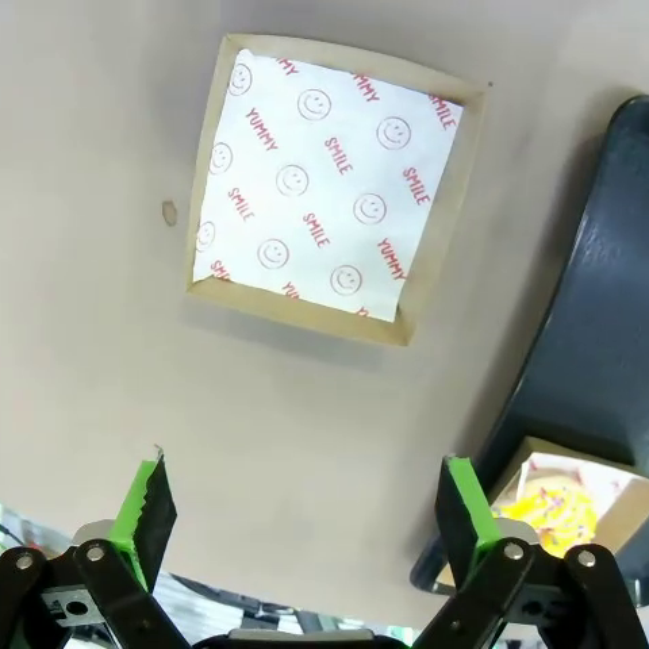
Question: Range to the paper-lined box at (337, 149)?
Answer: 0.248 metres.

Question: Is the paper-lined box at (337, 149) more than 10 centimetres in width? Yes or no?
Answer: Yes.

